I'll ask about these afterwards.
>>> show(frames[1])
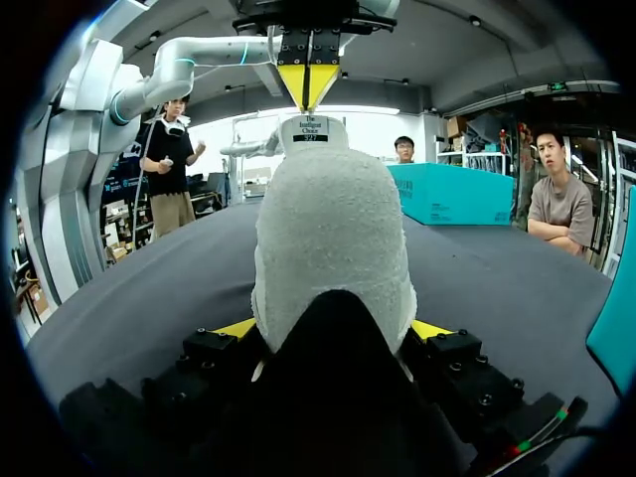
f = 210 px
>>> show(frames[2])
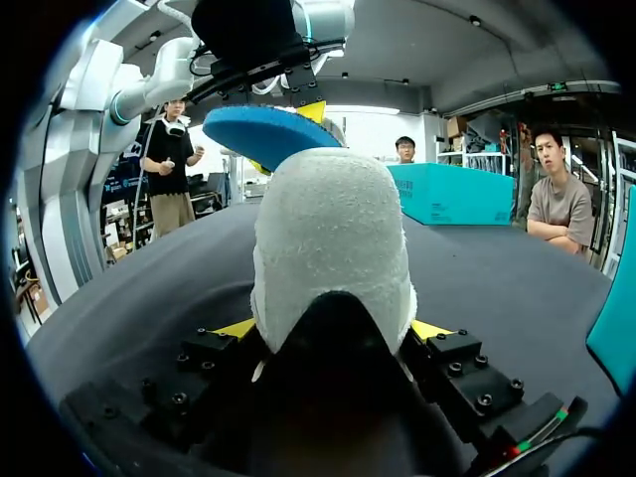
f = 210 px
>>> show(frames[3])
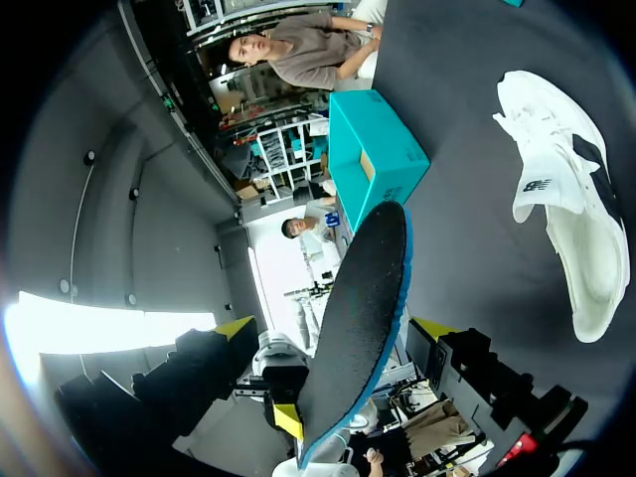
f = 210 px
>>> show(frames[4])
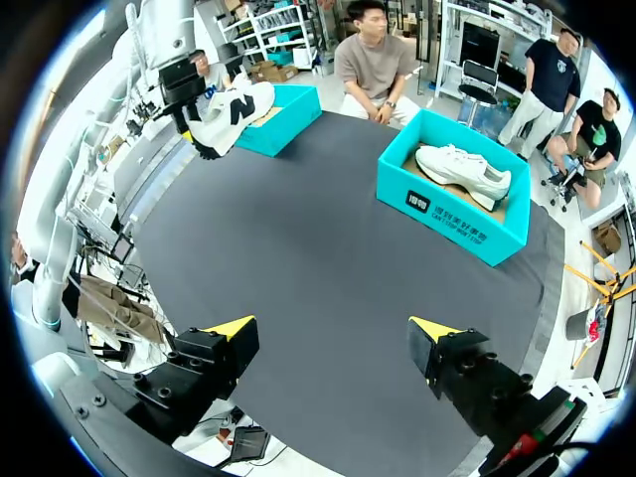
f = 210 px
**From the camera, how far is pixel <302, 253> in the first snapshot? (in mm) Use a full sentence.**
The camera is separated from pixel <302, 253> in the first snapshot by 73 mm.

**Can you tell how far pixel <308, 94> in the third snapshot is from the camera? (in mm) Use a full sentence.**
The estimated depth of pixel <308, 94> in the third snapshot from the camera is 2814 mm.

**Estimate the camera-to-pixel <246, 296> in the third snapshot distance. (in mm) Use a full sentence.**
From the lens, pixel <246, 296> in the third snapshot is about 4559 mm away.

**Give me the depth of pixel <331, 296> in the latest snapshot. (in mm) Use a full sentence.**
The estimated depth of pixel <331, 296> in the latest snapshot from the camera is 455 mm.

